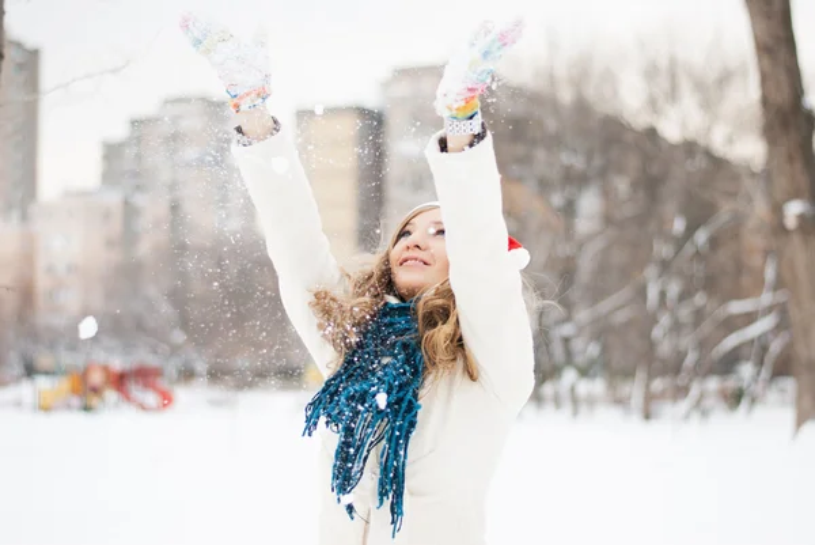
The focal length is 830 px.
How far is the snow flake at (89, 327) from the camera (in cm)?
331.6
